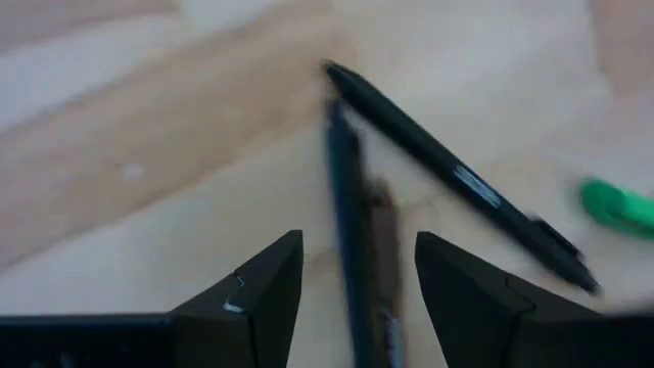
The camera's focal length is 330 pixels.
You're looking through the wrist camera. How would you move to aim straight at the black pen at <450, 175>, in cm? right by 3.5 / up by 1.7
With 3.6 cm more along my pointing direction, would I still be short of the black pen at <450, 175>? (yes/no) No.
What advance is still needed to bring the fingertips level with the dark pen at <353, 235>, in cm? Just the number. 1.4
